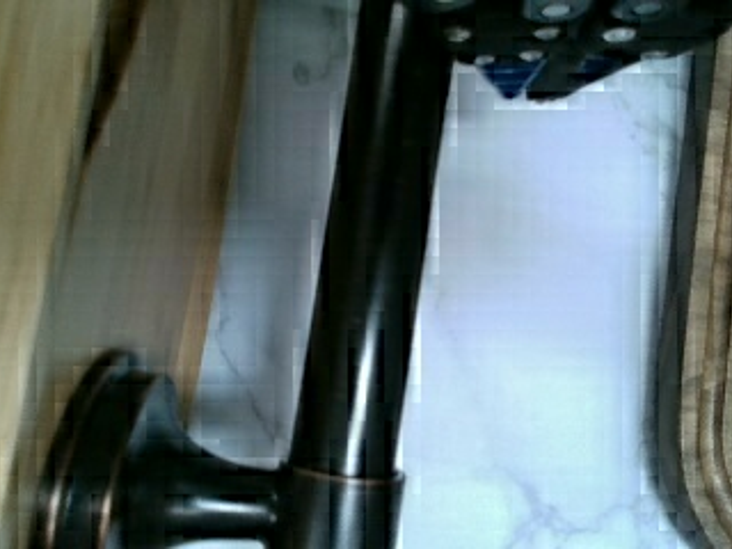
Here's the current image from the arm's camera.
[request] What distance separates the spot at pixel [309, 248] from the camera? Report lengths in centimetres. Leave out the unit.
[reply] 23.3
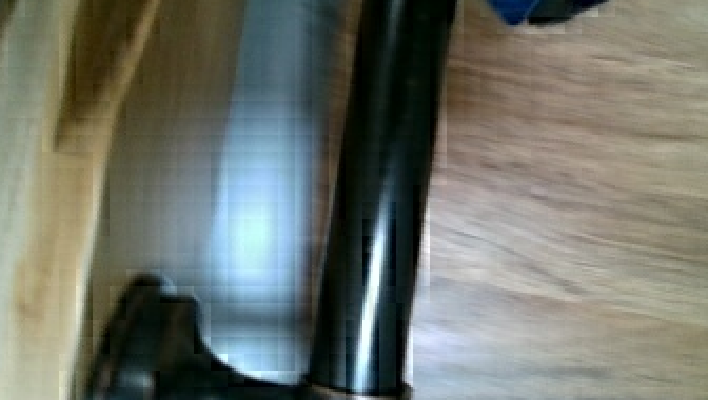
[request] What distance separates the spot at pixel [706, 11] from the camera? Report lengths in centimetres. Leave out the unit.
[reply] 21.8
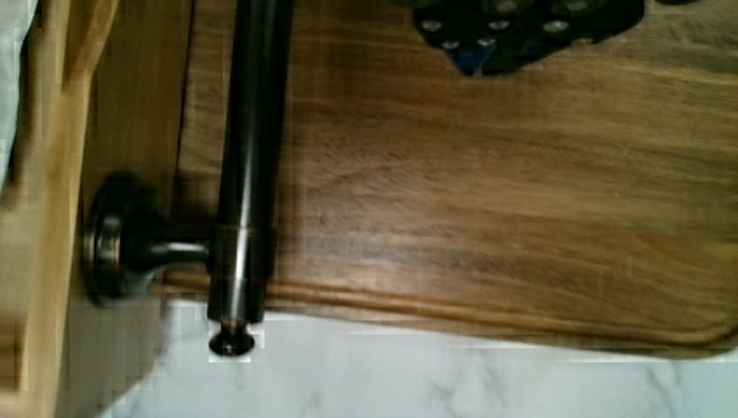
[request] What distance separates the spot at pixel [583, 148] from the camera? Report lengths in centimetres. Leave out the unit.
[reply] 28.0
